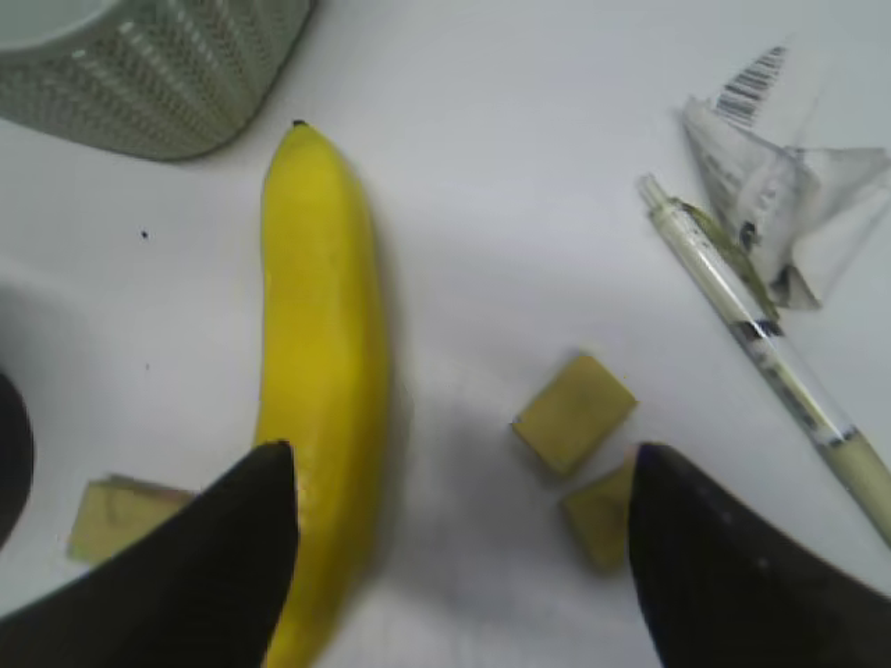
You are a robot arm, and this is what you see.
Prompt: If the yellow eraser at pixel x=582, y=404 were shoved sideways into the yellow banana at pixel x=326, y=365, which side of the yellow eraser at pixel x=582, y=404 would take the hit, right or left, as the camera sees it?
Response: left

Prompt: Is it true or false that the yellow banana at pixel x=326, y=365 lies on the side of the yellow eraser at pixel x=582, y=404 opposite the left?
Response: false

